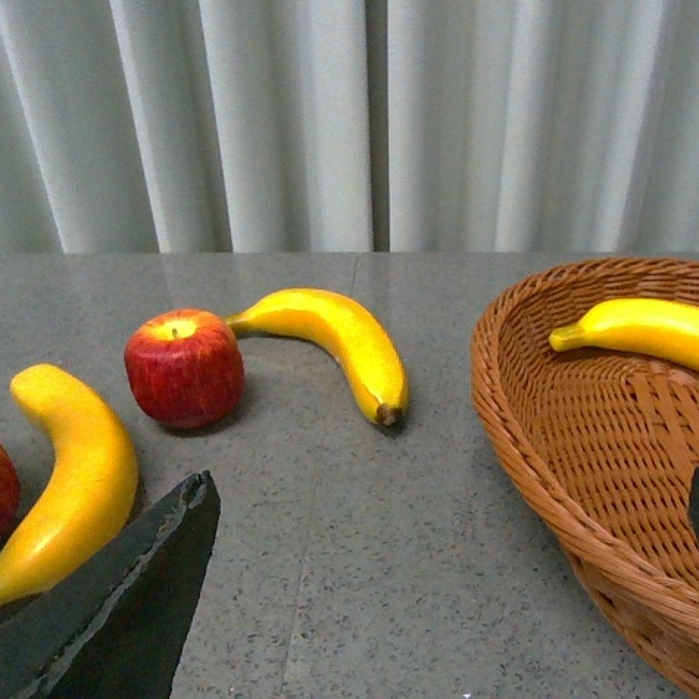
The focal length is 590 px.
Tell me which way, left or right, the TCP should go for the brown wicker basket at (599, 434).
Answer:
right
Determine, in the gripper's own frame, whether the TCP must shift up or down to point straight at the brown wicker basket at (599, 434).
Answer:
down
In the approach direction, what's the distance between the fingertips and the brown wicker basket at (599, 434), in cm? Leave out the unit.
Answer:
19.5
